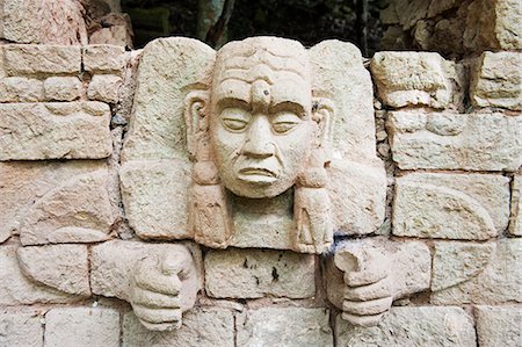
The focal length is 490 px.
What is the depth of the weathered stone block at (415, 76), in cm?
212.7
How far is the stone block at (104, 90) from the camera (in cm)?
207.6
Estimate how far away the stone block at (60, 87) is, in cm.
204.9
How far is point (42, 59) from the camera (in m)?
2.04
